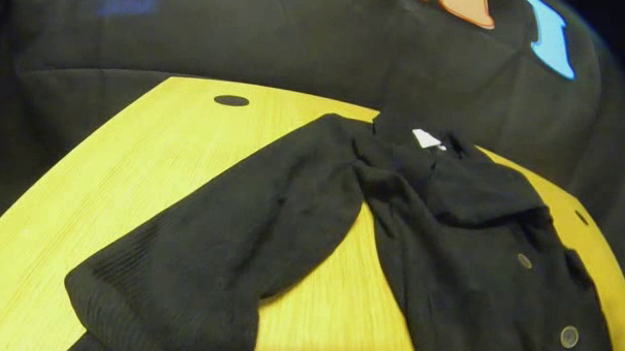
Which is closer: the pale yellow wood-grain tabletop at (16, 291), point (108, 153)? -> the pale yellow wood-grain tabletop at (16, 291)
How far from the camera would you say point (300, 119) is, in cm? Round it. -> around 47 cm
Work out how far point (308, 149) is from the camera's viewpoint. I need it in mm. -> around 333 mm
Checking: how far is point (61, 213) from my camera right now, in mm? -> around 181 mm
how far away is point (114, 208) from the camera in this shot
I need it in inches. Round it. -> around 8 in
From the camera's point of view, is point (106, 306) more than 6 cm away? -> yes
